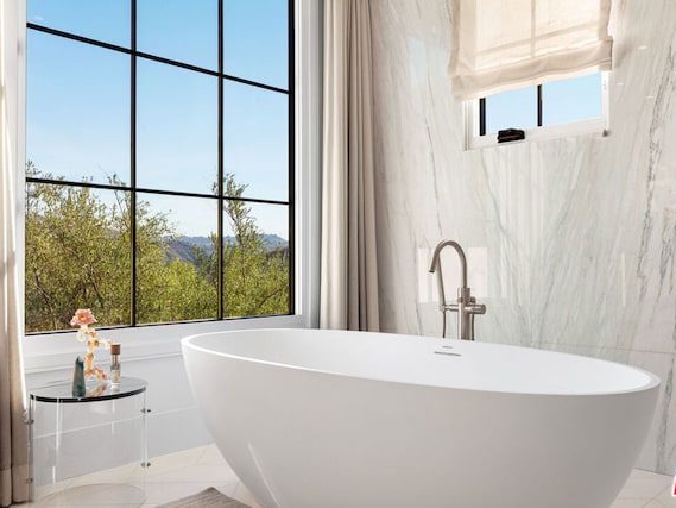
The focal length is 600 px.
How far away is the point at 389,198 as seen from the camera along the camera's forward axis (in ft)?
11.1

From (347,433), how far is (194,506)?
87 cm

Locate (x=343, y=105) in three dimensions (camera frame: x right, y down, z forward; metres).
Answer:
(0.03, -0.82, 3.31)

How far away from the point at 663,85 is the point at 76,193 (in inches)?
200

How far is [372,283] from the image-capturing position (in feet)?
10.9

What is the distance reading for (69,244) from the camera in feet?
19.0

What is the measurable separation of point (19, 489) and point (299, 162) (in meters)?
2.05

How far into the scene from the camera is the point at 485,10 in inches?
116

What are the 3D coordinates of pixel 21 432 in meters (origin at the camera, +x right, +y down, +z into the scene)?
(-1.14, 0.64, 2.17)

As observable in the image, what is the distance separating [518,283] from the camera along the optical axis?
2816mm

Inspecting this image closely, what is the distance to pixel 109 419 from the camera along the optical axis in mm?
2219

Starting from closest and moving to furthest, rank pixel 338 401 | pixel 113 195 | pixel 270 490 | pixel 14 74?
pixel 338 401, pixel 270 490, pixel 14 74, pixel 113 195

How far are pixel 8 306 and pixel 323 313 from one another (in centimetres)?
158

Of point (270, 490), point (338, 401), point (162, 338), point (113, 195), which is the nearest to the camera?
point (338, 401)

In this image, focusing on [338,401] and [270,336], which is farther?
[270,336]

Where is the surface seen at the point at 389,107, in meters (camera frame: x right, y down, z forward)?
(0.29, -0.83, 3.41)

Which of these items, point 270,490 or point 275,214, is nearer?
point 270,490

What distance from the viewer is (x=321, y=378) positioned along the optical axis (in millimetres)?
1660

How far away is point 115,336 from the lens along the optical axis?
2603 mm

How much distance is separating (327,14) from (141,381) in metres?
2.19

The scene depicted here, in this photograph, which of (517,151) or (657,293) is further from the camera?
(517,151)

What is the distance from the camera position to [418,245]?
10.7 ft

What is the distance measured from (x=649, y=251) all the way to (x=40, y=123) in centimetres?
495
